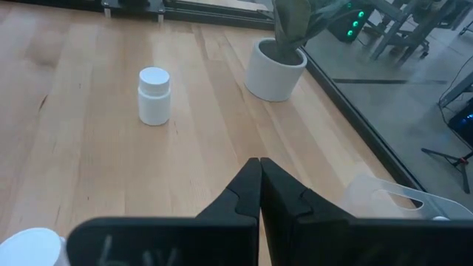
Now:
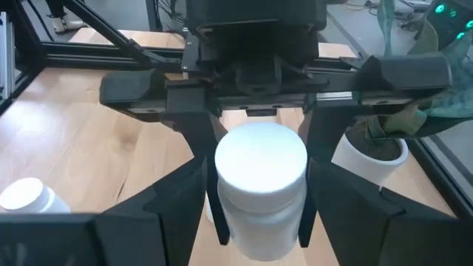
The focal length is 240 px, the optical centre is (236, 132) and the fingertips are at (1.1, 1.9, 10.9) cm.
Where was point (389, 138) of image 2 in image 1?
[292, 46]
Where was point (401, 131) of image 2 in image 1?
[299, 37]
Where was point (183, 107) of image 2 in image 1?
out of view
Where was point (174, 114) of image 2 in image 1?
out of view
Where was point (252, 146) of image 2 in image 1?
out of view
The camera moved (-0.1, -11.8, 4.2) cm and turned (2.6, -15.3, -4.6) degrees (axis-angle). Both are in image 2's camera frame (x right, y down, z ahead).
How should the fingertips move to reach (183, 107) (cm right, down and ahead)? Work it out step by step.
In image 1: out of view, so can't triangulate
Depth: about 12.2 cm
Right of the camera = (x - centre x) * depth / focal length = (183 - 236) * 12.2 / 240 = -2.7 cm
Down from the camera = (y - centre y) * depth / focal length = (107 - 132) * 12.2 / 240 = -1.3 cm
Offset = (right, down, depth) - fingertips = (-2.7, -1.3, 12.2) - (1.1, 1.9, 10.9) = (-3.8, -3.2, 1.3) cm
Would closing now pinch that exact spot? no
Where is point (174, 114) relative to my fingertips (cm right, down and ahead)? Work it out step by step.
In image 1: out of view, so can't triangulate
Depth: about 12.2 cm
Right of the camera = (x - centre x) * depth / focal length = (174 - 236) * 12.2 / 240 = -3.2 cm
Down from the camera = (y - centre y) * depth / focal length = (114 - 132) * 12.2 / 240 = -0.9 cm
Offset = (right, down, depth) - fingertips = (-3.2, -0.9, 12.2) - (1.1, 1.9, 10.9) = (-4.3, -2.8, 1.3) cm
Would closing now pinch that exact spot? no
